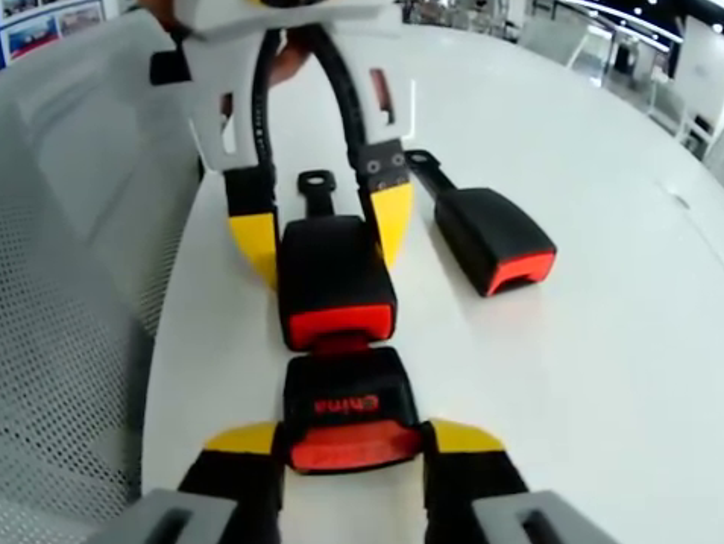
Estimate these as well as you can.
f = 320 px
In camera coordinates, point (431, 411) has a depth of 13.0 cm.
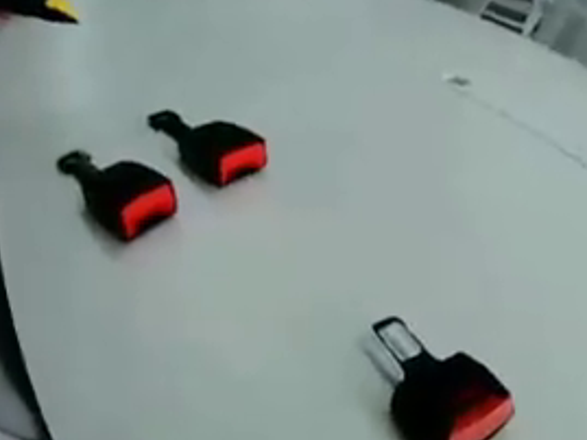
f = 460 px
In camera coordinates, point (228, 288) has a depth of 28.2 cm.
